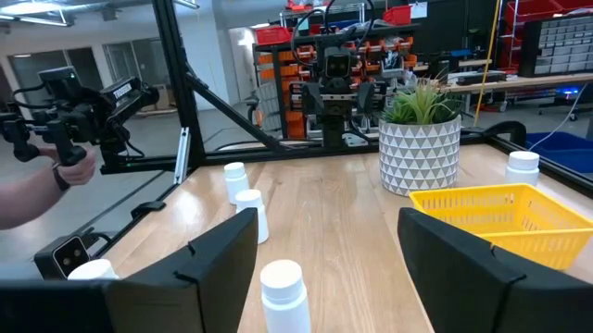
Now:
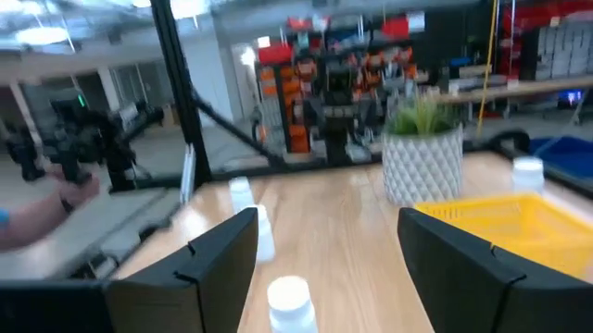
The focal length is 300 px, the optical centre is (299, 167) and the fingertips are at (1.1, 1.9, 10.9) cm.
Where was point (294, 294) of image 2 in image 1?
[287, 277]
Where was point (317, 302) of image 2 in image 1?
[309, 284]
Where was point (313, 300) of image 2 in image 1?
[306, 282]
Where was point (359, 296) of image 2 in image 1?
[351, 279]
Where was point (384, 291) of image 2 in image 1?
[376, 275]
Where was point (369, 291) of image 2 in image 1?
[361, 275]
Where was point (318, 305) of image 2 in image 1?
[310, 287]
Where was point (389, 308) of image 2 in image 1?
[381, 292]
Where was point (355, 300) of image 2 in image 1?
[347, 283]
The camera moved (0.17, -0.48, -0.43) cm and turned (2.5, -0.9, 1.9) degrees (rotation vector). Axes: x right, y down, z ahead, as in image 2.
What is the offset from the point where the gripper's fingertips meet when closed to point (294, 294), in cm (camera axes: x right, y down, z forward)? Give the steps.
Match in image 1: (287, 277)
Lens distortion: small
With the camera's turn undone = (287, 277) rotated by (-2.5, 0.9, -1.9) degrees = (295, 292)
Shift in y = 292 - 294 = -2 px, too small to triangulate
Depth ~ 23.9 cm
Right of the camera = (x - centre x) * depth / focal length = (294 - 299) * 23.9 / 300 = -0.4 cm
Down from the camera = (y - centre y) * depth / focal length = (294 - 167) * 23.9 / 300 = 10.1 cm
Offset = (right, down, depth) - fingertips = (-0.4, 10.1, 23.9) - (1.1, 1.9, 10.9) = (-1.5, 8.2, 13.0) cm
Is that point where the fingertips would close? no
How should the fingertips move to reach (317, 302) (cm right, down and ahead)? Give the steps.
Match in image 1: (309, 284)
Lens distortion: small
With the camera's turn undone = (309, 284) rotated by (-2.5, 0.9, -1.9) degrees = (318, 299)
Shift in y = 299 - 302 = -3 px, too small to triangulate
Depth ~ 33.6 cm
Right of the camera = (x - centre x) * depth / focal length = (317 - 299) * 33.6 / 300 = 2.0 cm
Down from the camera = (y - centre y) * depth / focal length = (302 - 167) * 33.6 / 300 = 15.1 cm
Offset = (right, down, depth) - fingertips = (2.0, 15.1, 33.6) - (1.1, 1.9, 10.9) = (0.9, 13.2, 22.7) cm
Is that point where the fingertips would close? no
